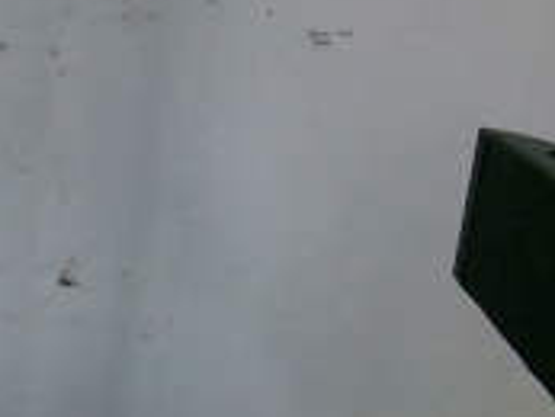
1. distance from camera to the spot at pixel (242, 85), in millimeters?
274
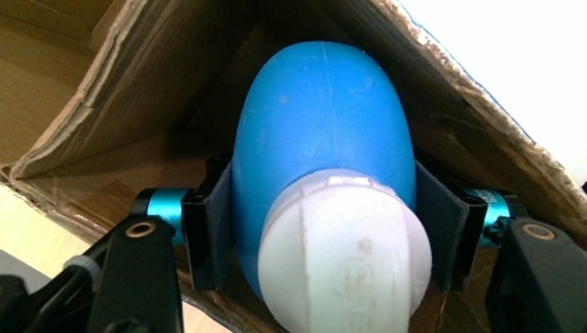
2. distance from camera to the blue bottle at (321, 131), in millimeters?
80
